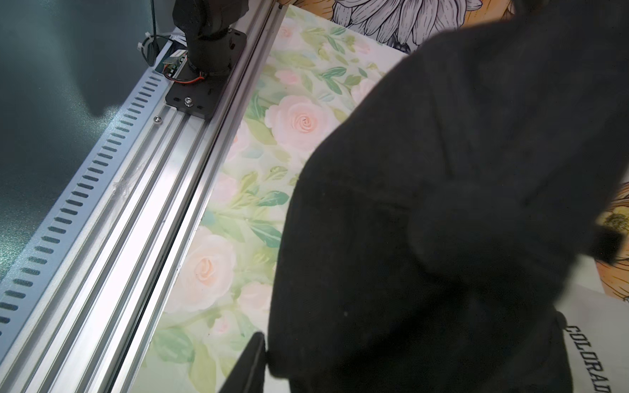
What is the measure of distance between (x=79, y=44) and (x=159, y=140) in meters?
0.198

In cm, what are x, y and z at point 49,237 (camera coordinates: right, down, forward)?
(-29.7, 4.2, 25.0)

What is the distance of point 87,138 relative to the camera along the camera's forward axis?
0.994ft

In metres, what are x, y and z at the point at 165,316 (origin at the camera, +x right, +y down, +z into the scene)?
(-0.167, 0.125, 0.254)

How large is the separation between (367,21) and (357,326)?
0.675 metres

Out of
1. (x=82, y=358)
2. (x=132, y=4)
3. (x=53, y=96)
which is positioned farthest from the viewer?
(x=132, y=4)

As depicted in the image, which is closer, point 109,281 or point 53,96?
point 109,281

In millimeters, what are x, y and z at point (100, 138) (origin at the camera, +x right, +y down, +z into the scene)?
(-287, -73, 308)

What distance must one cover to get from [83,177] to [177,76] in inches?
7.37

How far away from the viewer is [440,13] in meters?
0.553

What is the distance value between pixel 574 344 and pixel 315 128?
18.30 inches

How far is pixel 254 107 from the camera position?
40.0 centimetres

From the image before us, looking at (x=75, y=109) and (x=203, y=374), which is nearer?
(x=203, y=374)

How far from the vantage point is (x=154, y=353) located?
238 millimetres

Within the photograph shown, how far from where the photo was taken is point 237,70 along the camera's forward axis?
0.423 metres

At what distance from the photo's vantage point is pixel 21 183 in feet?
0.860

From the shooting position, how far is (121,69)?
0.357 metres

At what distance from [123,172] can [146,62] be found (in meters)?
0.186

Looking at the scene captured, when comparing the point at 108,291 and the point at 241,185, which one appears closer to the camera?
the point at 108,291

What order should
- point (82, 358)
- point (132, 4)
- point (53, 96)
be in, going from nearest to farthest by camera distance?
point (82, 358) < point (53, 96) < point (132, 4)

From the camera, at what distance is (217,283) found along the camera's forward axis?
0.919ft

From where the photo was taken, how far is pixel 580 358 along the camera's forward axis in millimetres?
324

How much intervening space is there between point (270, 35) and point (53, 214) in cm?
44.5
